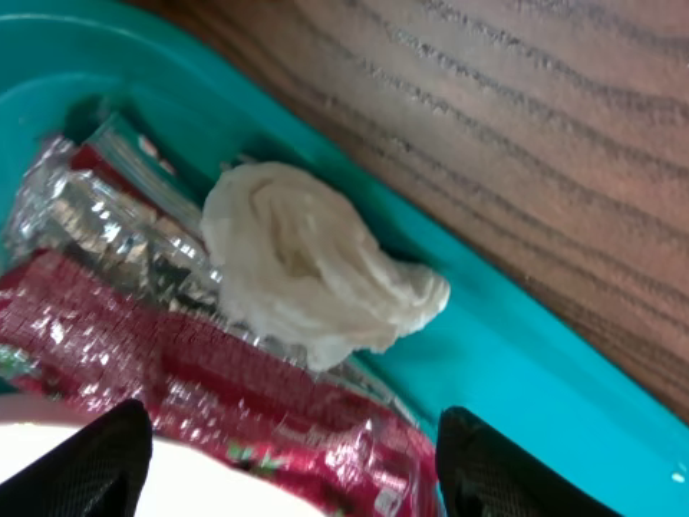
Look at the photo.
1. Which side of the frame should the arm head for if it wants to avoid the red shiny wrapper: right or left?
Right.
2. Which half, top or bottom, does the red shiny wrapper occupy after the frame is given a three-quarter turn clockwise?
Bottom.
